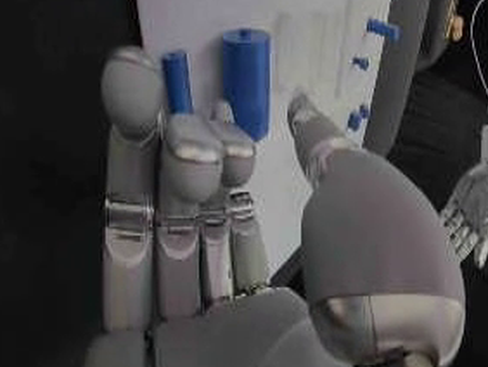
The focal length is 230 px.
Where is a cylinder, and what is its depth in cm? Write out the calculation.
Location: (250, 80)
Edge pixels: (222, 84), (270, 84)
Size in pixels = 270 - 222 = 48 px
Real size ~ 3.1 cm
Depth = focal length * real size / size in pixels = 230 * 3.1 / 48 = 14.9 cm
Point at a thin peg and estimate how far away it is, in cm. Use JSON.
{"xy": [177, 80], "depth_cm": 12.0}
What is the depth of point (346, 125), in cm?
35.3
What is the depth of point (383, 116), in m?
0.550
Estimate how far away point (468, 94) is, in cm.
241.0
